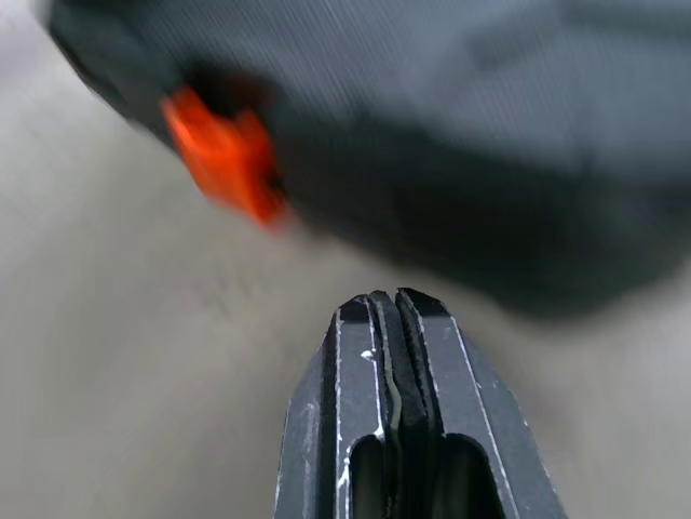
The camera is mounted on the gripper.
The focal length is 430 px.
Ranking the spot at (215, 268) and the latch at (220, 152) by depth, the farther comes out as the spot at (215, 268).
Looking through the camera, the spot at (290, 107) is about 0.094 meters away.
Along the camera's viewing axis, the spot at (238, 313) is 0.157 meters out.
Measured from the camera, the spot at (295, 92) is 0.092 meters away.
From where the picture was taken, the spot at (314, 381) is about 0.066 meters away.
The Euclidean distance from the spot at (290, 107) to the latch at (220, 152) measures 0.028 meters.
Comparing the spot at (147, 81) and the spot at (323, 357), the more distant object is the spot at (147, 81).
